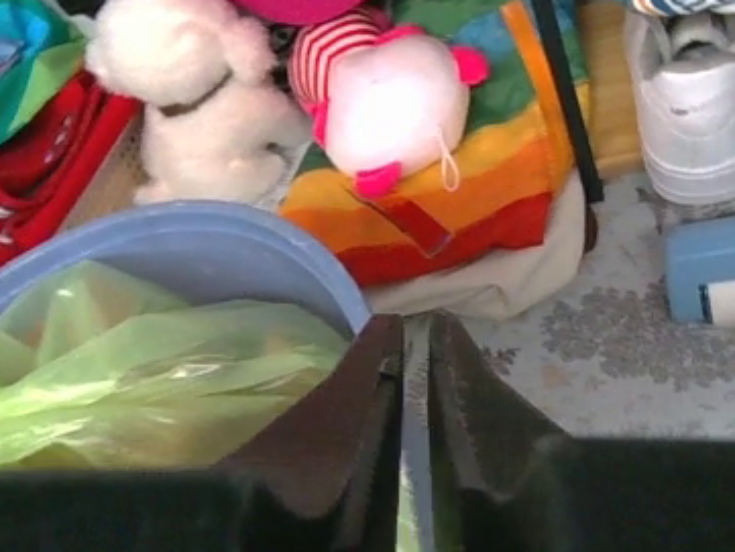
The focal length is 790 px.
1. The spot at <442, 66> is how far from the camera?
From the viewpoint of this photo, the spot at <442, 66> is 58.3 centimetres away.
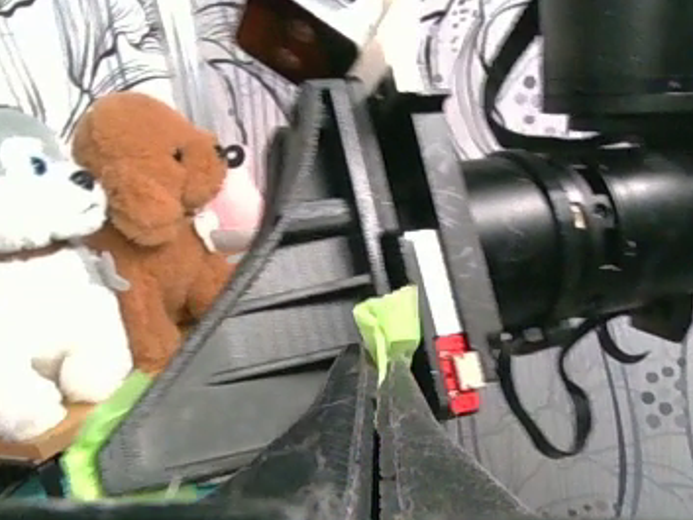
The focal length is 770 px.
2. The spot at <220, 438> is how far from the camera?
From the viewpoint of this photo, the spot at <220, 438> is 18.1 centimetres away.
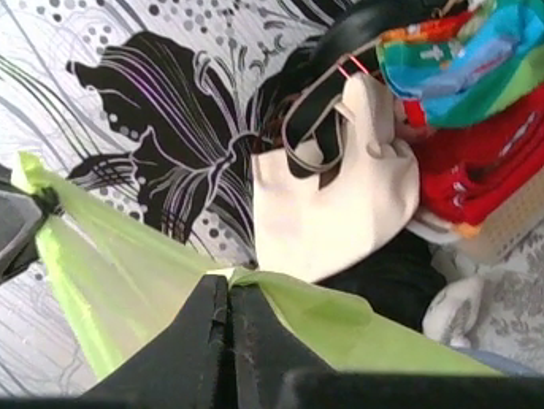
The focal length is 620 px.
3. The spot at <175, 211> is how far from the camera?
From the viewpoint of this photo, the spot at <175, 211> is 89.9 centimetres away.
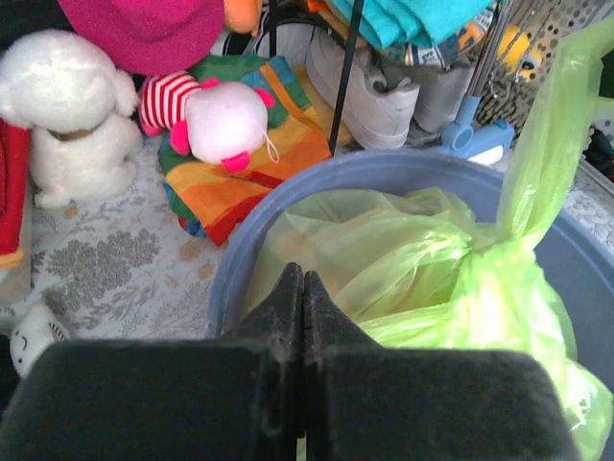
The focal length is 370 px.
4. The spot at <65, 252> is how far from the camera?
From the viewpoint of this photo, the spot at <65, 252> is 50.4 centimetres away.
